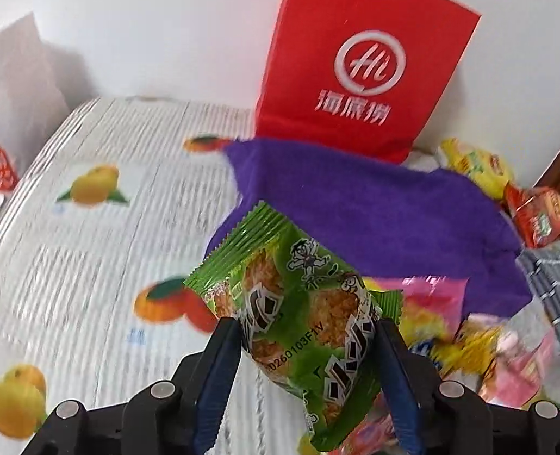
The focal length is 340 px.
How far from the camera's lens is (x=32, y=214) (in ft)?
0.93

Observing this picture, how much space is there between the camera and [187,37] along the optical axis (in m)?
0.42

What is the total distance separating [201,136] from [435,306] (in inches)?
14.12

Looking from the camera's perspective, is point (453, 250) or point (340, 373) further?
point (453, 250)

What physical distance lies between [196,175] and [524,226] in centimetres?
50.0

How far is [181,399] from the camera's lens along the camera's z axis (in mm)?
71

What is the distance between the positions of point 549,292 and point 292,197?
0.38 metres

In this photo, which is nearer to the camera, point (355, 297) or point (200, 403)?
point (200, 403)

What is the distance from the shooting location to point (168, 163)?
38.4cm

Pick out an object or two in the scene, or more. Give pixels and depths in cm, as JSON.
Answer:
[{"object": "green snack pack", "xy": [298, 325], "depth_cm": 10.0}]

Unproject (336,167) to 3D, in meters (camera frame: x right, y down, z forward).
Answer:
(0.071, -0.076, 0.410)

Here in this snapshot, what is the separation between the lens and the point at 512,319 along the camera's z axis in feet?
1.07

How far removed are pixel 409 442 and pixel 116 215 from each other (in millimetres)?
323

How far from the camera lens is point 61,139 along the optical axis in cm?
37.3

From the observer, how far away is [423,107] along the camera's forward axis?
0.40 metres

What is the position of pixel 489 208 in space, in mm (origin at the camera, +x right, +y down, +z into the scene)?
(297, -30, 408)

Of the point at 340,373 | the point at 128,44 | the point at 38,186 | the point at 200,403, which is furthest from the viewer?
the point at 128,44

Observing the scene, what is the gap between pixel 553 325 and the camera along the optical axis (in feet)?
1.07
